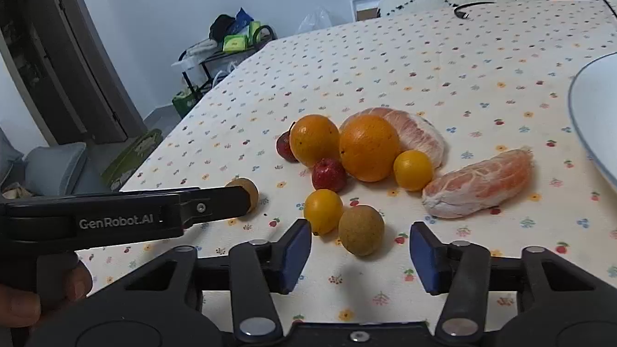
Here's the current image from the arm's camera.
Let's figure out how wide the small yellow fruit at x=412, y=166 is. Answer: 2.4 centimeters
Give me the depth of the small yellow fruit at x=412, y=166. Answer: 20.5 centimeters
